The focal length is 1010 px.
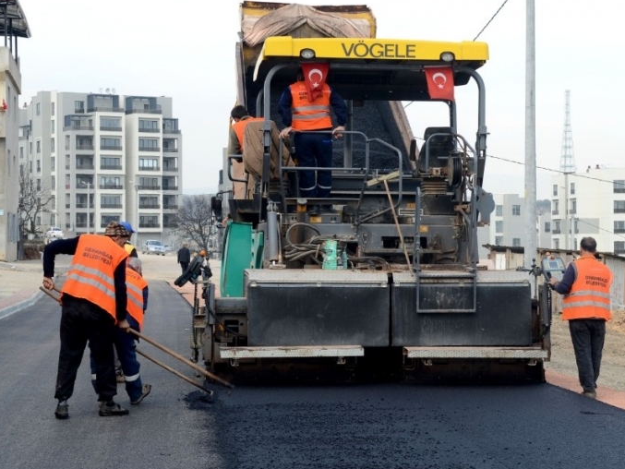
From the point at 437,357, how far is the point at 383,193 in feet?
5.72

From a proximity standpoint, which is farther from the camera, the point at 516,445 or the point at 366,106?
the point at 366,106

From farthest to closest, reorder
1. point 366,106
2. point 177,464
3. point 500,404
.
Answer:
point 366,106
point 500,404
point 177,464

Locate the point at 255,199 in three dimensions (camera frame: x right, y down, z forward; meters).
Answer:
(-0.54, -0.33, 9.44)

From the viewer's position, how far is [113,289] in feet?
24.6

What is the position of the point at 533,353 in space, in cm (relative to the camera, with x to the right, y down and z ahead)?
(180, 97, 820)

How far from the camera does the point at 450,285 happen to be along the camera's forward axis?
8.23 m

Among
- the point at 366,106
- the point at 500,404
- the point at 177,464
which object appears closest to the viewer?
the point at 177,464

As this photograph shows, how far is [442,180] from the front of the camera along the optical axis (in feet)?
30.7

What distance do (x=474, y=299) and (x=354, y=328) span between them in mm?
1000

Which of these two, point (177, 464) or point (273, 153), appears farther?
point (273, 153)

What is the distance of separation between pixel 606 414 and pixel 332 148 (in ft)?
11.7

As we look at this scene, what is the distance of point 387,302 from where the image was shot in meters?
8.18

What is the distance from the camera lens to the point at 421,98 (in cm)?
991

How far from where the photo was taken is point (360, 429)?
681 centimetres

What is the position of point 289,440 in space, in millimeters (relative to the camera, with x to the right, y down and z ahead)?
(-149, 1329, 6467)

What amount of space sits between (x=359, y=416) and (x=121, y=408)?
5.94 ft

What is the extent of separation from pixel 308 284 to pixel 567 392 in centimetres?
240

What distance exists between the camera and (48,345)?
502 inches

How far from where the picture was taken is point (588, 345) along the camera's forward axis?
339 inches

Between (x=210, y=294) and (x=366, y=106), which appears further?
(x=366, y=106)

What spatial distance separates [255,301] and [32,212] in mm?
71951

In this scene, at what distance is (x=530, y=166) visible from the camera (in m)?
17.9
